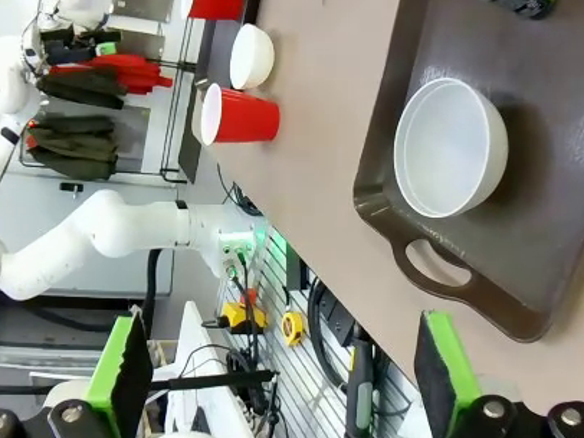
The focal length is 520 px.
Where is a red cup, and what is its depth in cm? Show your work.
Position in the image: (233, 118)
Edges: (202, 114), (279, 114)
Size in the image = 279 - 202 = 77 px
Real size ~ 12.7 cm
Depth = focal length * real size / size in the image = 520 * 12.7 / 77 = 85.8 cm
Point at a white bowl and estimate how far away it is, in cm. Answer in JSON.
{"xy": [450, 134], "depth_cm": 44.4}
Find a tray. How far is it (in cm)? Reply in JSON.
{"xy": [560, 77], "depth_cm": 35.4}
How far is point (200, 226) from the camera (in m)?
1.19
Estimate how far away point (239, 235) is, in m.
1.19
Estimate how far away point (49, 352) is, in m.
4.43
